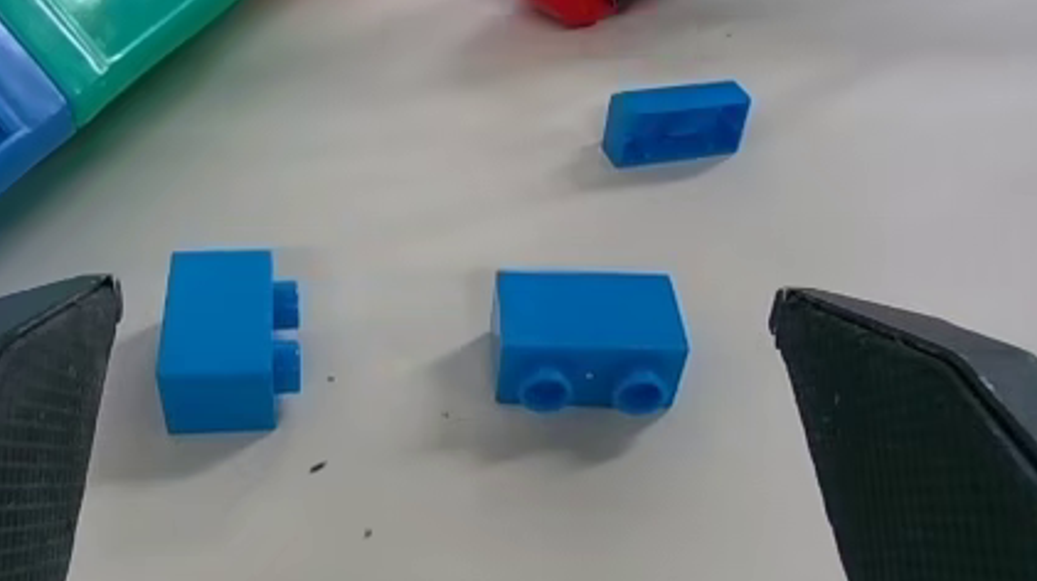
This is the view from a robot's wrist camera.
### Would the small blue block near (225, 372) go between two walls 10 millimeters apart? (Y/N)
N

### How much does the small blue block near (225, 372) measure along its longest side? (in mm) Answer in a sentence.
My estimate is 33 millimeters.

